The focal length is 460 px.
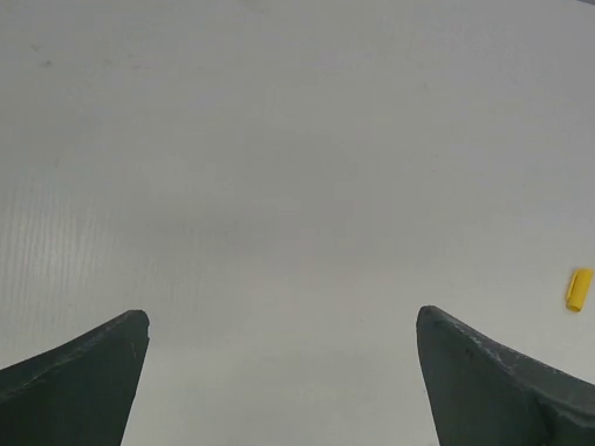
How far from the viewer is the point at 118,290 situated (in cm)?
27.9

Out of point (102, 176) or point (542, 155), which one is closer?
point (102, 176)

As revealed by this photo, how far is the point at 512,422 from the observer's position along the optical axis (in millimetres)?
81

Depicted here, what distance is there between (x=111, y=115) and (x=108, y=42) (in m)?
0.062

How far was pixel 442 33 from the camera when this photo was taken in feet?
1.492

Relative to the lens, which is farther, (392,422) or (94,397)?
(392,422)

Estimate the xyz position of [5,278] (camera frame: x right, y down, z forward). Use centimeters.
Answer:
(-17.0, 3.2, 26.4)

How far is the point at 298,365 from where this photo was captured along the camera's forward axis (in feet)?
0.965

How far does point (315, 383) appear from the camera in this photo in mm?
293

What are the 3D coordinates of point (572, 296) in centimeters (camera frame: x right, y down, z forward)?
(23.3, 6.3, 37.7)

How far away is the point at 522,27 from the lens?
19.63 inches

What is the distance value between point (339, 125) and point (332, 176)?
48 millimetres

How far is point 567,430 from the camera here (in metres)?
0.065

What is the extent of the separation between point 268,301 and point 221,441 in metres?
0.090

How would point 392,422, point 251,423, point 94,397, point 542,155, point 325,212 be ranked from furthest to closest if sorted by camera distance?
point 542,155
point 325,212
point 392,422
point 251,423
point 94,397

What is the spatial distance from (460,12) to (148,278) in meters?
0.412

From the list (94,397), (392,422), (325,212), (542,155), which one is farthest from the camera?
(542,155)

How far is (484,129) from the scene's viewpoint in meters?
0.424

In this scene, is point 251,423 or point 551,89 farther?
point 551,89

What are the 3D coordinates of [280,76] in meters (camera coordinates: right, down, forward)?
(-0.014, -0.119, 0.376)

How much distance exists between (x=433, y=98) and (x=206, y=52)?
20.5 centimetres

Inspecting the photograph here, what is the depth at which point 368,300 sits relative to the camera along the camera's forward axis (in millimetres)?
326

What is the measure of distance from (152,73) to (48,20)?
0.080m
